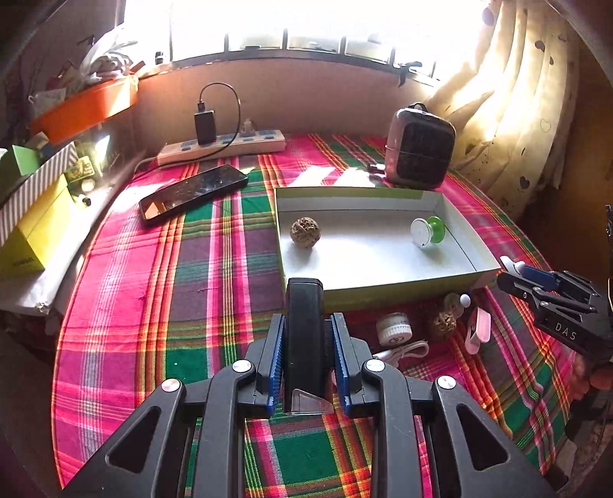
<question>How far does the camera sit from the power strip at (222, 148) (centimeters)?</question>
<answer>Approximately 37.6 centimeters</answer>
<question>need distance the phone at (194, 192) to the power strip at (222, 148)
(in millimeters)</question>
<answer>Approximately 144 millimeters</answer>
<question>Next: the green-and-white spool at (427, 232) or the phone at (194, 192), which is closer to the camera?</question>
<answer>The green-and-white spool</answer>
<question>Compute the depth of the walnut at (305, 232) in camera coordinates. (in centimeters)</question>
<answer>Approximately 22.2 centimeters</answer>
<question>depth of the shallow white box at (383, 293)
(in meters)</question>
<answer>Approximately 0.179 meters</answer>
